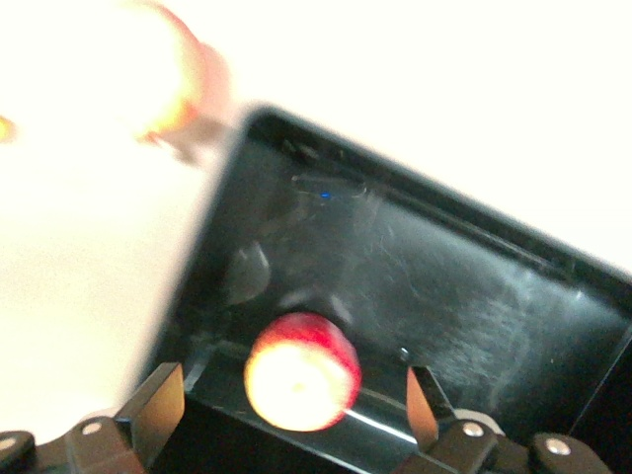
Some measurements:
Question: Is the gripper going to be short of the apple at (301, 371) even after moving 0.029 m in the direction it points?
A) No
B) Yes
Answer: B) Yes

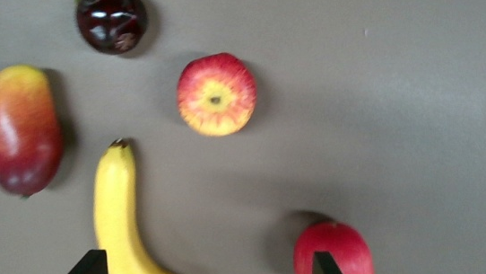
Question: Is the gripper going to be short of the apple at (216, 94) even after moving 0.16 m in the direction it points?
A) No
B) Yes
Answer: A) No

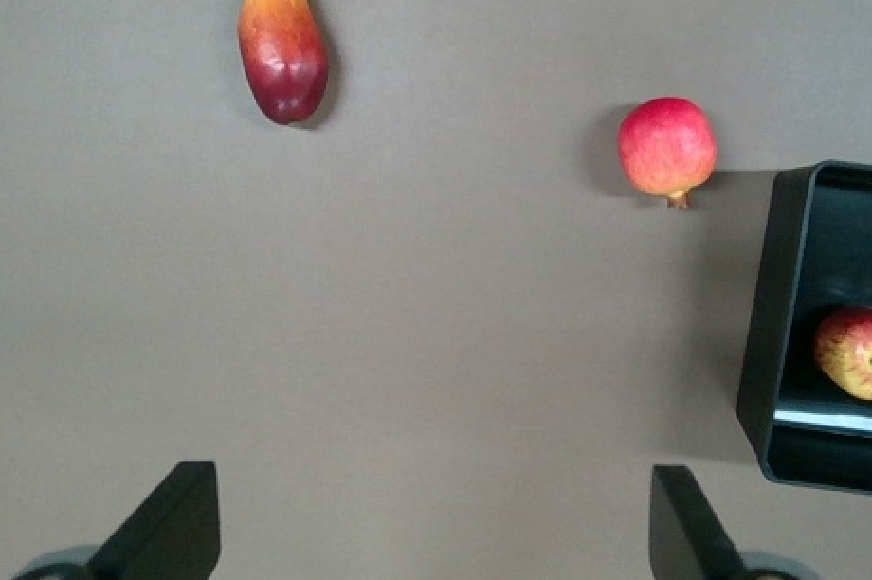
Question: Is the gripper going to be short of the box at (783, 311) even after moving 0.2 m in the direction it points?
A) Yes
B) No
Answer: A) Yes

